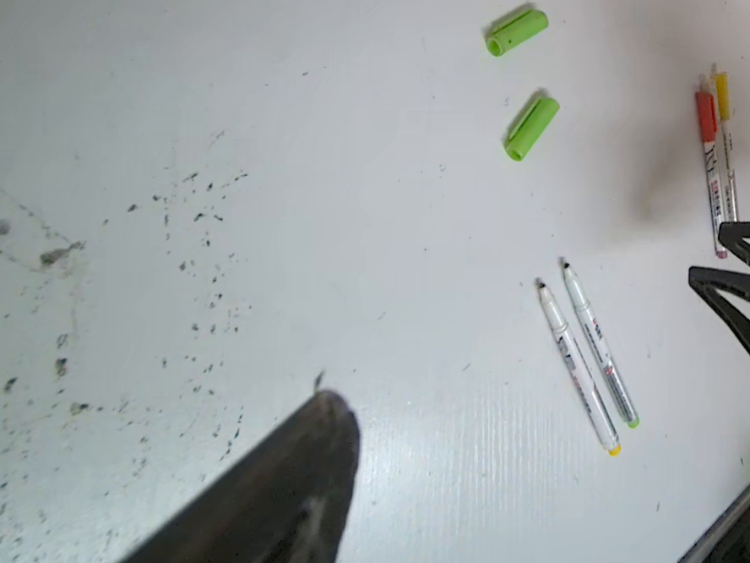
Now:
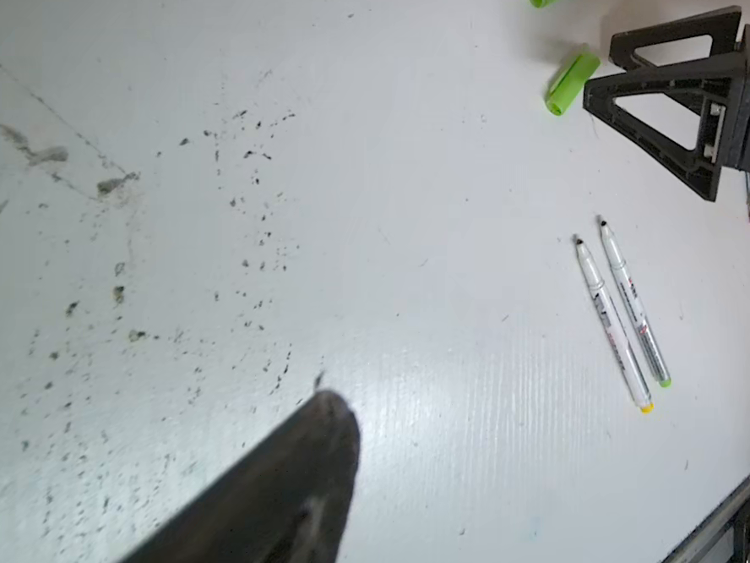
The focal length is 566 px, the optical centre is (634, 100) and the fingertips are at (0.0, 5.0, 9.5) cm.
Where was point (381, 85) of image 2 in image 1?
[336, 140]
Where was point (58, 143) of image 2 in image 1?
out of view
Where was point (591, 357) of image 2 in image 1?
[556, 401]
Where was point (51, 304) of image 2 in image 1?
out of view
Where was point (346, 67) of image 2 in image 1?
[301, 124]
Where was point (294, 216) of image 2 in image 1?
[246, 276]
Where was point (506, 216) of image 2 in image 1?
[466, 263]
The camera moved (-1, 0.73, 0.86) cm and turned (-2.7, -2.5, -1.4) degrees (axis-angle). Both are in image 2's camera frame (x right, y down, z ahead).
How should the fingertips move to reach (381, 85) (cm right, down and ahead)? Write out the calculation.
In image 1: (336, 140)
Lens distortion: small, but non-square pixels can throw off triangulation
Depth by eye ~ 23.6 cm
Right of the camera = (x - centre x) * depth / focal length = (381 - 634) * 23.6 / 566 = -10.5 cm
Down from the camera = (y - centre y) * depth / focal length = (85 - 100) * 23.6 / 566 = -0.6 cm
From the fingertips = (right, down, depth) - fingertips = (-10.5, -0.6, 23.6) - (0.0, 5.0, 9.5) = (-10.5, -5.6, 14.1) cm
Between the fingers? no
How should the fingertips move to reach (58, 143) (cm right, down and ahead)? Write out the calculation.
In image 1: out of view, so can't triangulate
Depth by eye ~ 16.1 cm
Right of the camera ~ -16.5 cm
Down from the camera ~ 1.1 cm
From the fingertips = (right, down, depth) - fingertips = (-16.5, 1.1, 16.1) - (0.0, 5.0, 9.5) = (-16.5, -3.9, 6.6) cm
Between the fingers? no
